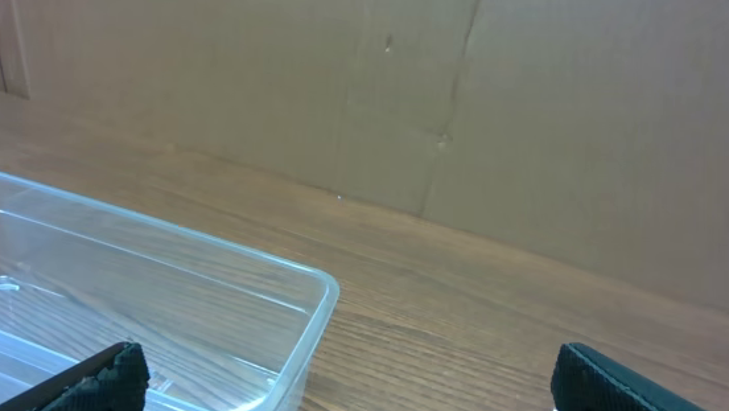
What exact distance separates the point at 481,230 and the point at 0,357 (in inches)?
22.09

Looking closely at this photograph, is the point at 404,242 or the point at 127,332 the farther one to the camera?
the point at 404,242

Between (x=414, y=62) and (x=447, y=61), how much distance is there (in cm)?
4.4

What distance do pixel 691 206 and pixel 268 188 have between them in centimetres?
55.9

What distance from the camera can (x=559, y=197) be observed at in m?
0.58

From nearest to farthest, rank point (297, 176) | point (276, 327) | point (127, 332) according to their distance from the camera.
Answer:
point (276, 327)
point (127, 332)
point (297, 176)

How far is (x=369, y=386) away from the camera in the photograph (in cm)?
33.8

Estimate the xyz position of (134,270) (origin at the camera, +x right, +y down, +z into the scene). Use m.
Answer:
(-0.183, 0.051, 0.329)

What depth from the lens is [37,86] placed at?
2.694 feet

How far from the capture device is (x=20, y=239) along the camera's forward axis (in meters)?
0.34

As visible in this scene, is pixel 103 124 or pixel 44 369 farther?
pixel 103 124

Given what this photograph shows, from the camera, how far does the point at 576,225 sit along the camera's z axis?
59.1 cm

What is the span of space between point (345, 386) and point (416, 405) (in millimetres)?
57

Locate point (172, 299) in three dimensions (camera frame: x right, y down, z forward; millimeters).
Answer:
(-151, 74, 328)

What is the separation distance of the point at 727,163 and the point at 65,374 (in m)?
0.65

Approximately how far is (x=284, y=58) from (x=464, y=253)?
1.258 feet

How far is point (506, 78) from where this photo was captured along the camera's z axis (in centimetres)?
55.5

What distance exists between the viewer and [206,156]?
728 millimetres

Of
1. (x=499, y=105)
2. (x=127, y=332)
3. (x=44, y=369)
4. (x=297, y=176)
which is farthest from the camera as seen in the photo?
(x=297, y=176)

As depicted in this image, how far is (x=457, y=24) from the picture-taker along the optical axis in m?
0.55

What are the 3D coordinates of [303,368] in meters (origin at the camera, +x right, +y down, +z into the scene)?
(-0.032, 0.083, 0.217)

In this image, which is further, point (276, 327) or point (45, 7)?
point (45, 7)

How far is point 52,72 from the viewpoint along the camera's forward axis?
79.5 centimetres
